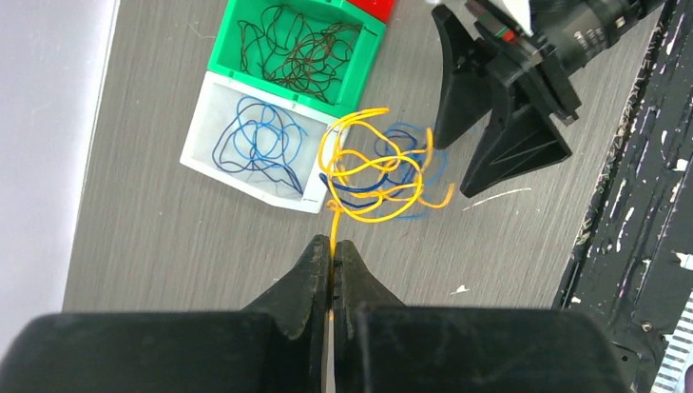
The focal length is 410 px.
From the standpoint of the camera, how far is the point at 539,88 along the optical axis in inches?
9.70

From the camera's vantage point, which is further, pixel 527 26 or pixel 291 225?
pixel 291 225

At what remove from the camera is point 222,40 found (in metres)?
0.48

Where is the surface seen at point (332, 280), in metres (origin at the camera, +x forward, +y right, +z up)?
(0.106, -0.004, -0.021)

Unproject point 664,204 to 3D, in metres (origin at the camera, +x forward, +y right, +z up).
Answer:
(0.441, 0.338, -0.008)

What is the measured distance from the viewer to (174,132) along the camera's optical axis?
0.61 metres

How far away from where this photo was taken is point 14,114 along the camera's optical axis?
545 millimetres

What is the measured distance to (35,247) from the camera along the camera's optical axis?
24.76 inches

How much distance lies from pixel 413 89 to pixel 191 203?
35.7cm

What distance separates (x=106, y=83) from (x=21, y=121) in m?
0.13

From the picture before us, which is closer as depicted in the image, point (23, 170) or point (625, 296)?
point (625, 296)

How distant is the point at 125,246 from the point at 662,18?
30.05 inches

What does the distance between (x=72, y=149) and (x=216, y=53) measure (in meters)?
0.34

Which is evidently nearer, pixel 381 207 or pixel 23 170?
pixel 381 207

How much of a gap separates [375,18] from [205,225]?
36.9 cm

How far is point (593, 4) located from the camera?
24.8 centimetres

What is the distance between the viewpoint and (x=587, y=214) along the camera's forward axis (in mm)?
463

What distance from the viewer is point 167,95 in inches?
23.81

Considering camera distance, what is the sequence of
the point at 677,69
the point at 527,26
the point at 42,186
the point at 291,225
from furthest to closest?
the point at 42,186 → the point at 291,225 → the point at 677,69 → the point at 527,26

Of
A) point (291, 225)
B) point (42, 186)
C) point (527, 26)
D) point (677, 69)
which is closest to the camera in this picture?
point (527, 26)

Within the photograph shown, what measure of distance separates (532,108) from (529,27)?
50 mm

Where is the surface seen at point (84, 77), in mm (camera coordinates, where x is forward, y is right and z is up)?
(623, -409, 185)

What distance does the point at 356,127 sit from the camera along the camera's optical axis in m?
0.53
